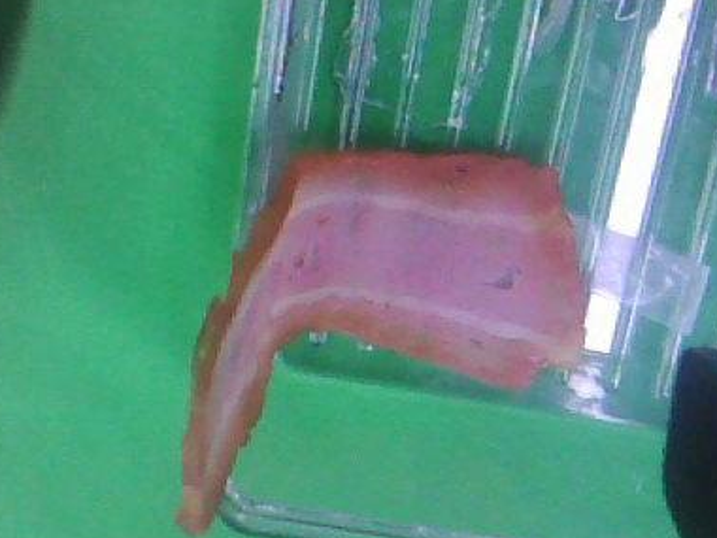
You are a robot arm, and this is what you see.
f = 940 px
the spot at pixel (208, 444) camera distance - 5.3 in
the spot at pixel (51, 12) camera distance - 7.5 in
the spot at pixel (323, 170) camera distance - 7.6 in
